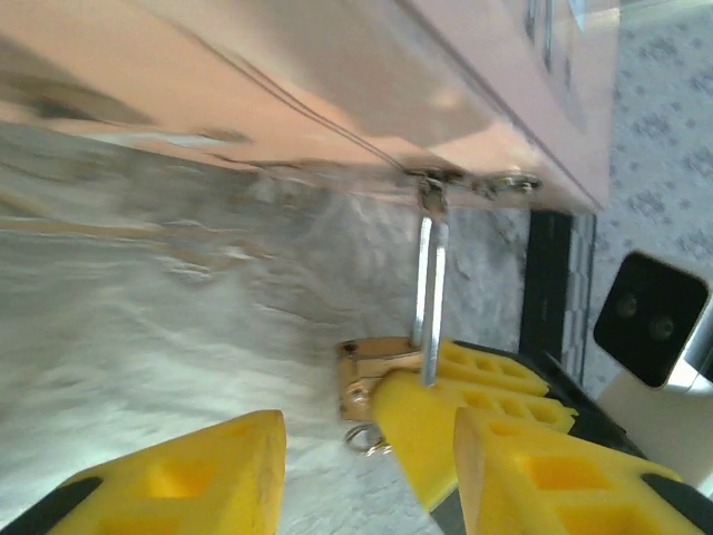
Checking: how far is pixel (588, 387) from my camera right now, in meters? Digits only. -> 0.620
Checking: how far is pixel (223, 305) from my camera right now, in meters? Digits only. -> 0.129
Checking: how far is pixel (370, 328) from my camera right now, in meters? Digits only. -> 0.199
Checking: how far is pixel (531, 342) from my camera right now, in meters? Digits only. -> 0.427
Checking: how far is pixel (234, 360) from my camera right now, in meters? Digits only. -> 0.134
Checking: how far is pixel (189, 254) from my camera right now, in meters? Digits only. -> 0.119
